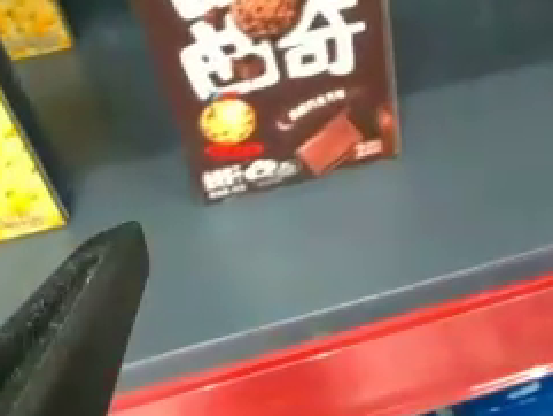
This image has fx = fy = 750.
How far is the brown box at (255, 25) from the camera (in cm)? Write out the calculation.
Real span ≈ 8.8 cm
Endpoints: (149, 36), (387, 13)
Apparent span = sqrt((387 - 149)^2 + (36 - 13)^2) = 239 px
Distance from the camera = focal length * real span / apparent span = 750 * 8.8 / 239 = 27.6 cm
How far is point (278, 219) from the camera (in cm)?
30.6
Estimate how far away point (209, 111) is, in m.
0.292
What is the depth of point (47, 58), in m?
0.414
